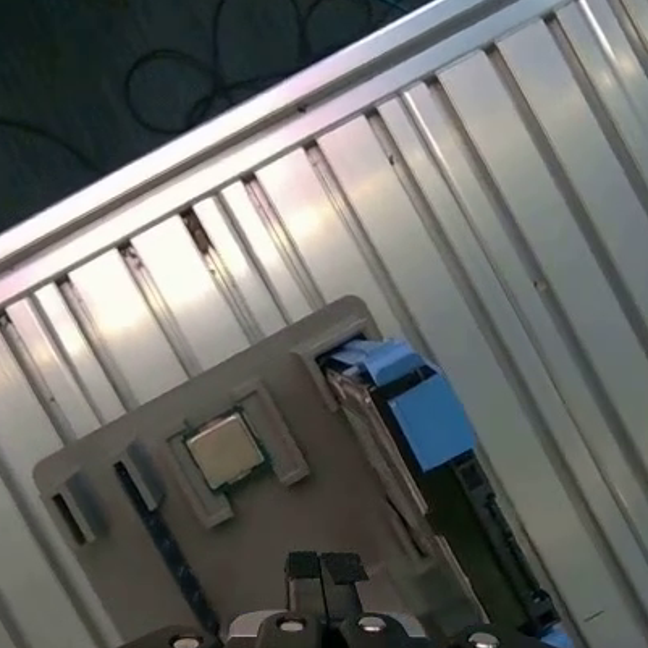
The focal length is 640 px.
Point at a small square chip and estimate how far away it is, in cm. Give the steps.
Position in the image: (225, 450)
Edges: (197, 467), (253, 435)
Apparent size = √((253 - 197)² + (467 - 435)²) = 64 px
Real size ≈ 3.4 cm
Distance = focal length × real size / apparent size = 640 × 3.4 / 64 = 34.0 cm
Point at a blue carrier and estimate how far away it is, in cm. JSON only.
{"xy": [429, 414], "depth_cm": 20.6}
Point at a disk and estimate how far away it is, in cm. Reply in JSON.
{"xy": [372, 424], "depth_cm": 23.1}
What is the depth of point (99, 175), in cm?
118.5
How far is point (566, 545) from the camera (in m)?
0.37
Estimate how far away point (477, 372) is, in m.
0.37
